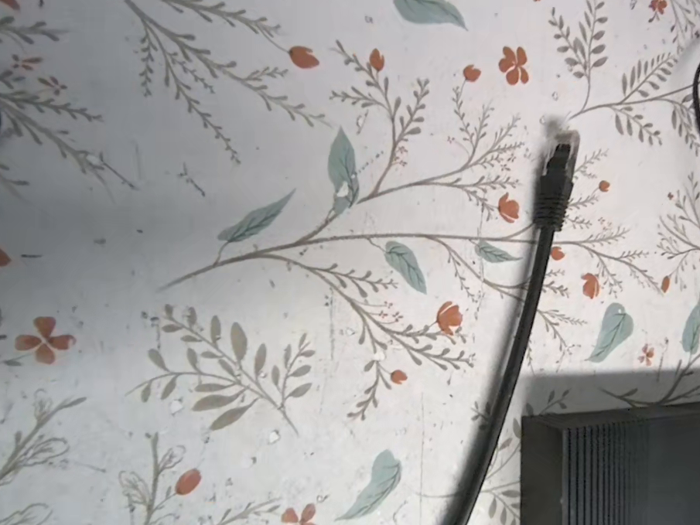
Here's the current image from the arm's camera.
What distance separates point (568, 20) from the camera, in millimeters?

238

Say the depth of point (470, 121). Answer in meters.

0.219

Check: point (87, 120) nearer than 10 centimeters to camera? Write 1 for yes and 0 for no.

0

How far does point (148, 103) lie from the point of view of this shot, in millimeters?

186

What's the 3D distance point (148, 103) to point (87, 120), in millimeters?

17

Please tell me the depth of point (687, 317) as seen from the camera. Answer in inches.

9.7

